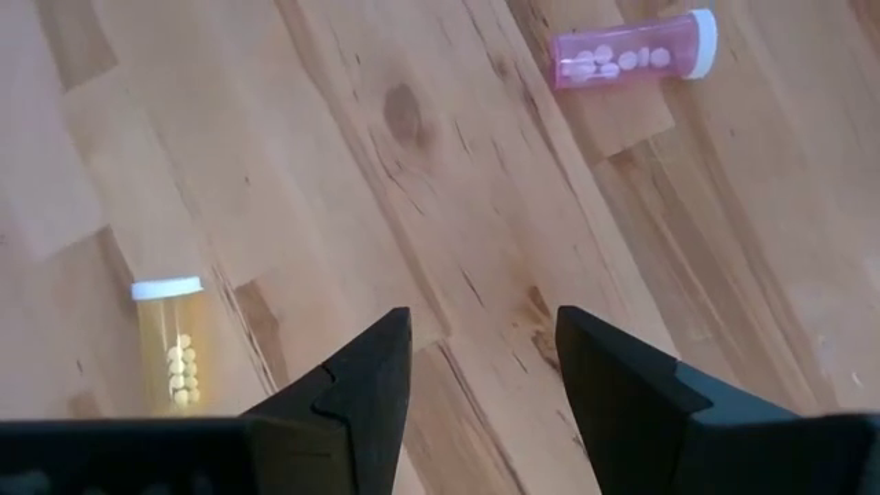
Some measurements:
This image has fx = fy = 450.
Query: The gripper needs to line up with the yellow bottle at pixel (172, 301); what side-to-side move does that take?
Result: Left by 5.6 in
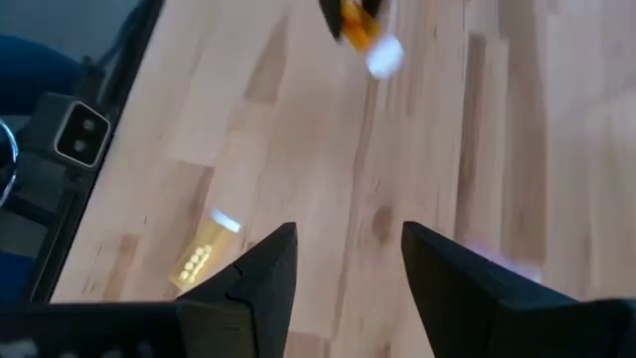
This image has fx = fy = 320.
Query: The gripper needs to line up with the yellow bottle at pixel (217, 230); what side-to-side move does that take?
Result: Left by 4.0 in
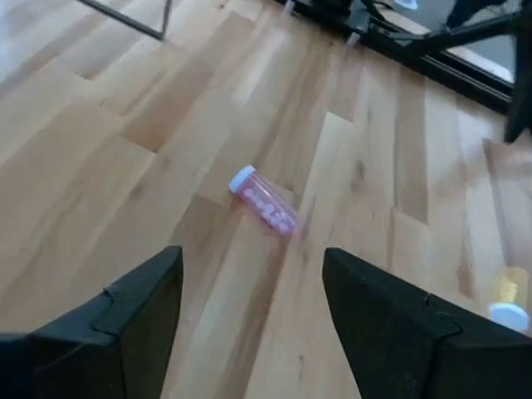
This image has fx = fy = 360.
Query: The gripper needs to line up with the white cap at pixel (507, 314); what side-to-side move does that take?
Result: Right by 8.9 in
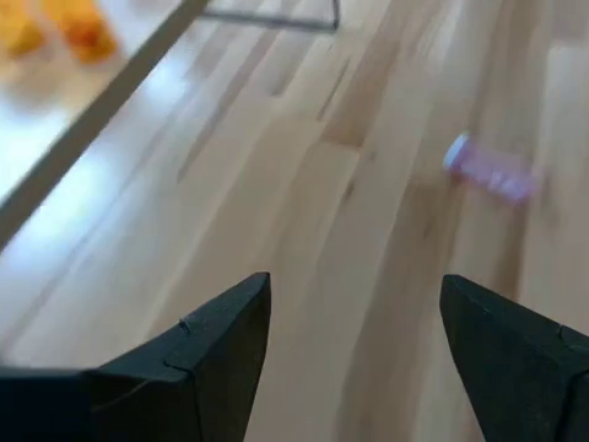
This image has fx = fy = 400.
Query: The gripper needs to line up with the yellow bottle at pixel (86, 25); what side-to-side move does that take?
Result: Left by 4.6 in
